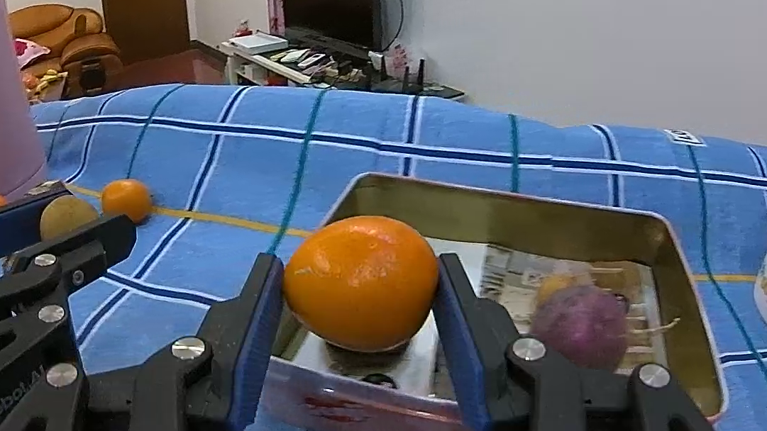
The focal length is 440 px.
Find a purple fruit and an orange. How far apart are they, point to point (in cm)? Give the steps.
Purple fruit: at (580, 322), depth ≈ 15.5 cm
Orange: at (358, 280), depth ≈ 9.8 cm
Gap in the image plane ≈ 10.2 cm
Depth gap = 15.5 − 9.8 = 5.7 cm
Straight-line distance = √(gap in the image plane² + depth gap²) = √(10.2² + 5.7²) = 11.7 cm
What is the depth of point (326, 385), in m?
0.14
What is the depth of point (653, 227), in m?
0.22
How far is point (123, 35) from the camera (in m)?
3.90
